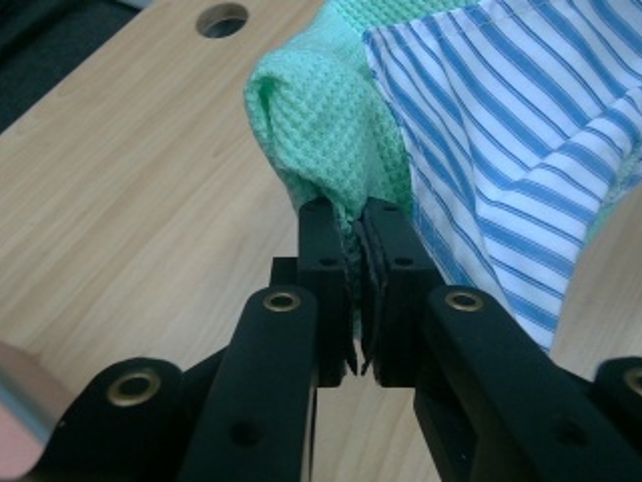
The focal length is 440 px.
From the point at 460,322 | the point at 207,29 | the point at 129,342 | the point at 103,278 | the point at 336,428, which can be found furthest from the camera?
the point at 207,29

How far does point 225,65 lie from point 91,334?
9.35 inches

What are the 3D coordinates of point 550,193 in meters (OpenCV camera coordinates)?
(0.060, -0.012, 0.113)

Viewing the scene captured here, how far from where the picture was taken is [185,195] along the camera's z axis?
1.017ft

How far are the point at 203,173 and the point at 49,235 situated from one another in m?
0.119

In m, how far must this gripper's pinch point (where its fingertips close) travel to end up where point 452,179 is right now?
0.034

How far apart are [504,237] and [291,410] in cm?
8.0

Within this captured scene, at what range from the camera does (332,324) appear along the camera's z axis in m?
0.081

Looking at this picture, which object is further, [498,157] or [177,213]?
[177,213]

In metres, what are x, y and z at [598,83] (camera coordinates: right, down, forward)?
(0.088, -0.050, 0.138)

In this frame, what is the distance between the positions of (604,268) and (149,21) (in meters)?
0.426

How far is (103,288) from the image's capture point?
0.284 meters

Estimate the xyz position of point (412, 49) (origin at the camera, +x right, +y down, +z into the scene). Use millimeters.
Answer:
(26, -54, 122)

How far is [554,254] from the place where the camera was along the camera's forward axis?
10.6cm

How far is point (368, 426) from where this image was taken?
227 mm

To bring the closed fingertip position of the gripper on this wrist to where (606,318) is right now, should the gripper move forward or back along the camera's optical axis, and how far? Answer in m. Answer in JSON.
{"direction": "forward", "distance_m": 0.125}

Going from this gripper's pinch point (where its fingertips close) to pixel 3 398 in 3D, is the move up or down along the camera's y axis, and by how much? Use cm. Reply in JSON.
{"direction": "down", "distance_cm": 5.8}

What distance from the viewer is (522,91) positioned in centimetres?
12.6

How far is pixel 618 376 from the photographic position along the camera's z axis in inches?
2.30

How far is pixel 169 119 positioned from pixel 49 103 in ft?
0.396

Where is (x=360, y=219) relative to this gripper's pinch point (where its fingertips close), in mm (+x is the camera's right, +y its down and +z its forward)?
(0, -7, -10)

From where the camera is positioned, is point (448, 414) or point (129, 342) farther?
point (129, 342)

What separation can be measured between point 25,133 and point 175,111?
0.132 metres

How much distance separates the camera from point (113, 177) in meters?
0.326

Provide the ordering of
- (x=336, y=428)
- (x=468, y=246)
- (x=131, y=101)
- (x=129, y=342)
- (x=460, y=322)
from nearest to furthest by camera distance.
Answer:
(x=460, y=322), (x=468, y=246), (x=336, y=428), (x=129, y=342), (x=131, y=101)

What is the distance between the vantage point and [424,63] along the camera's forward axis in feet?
0.403
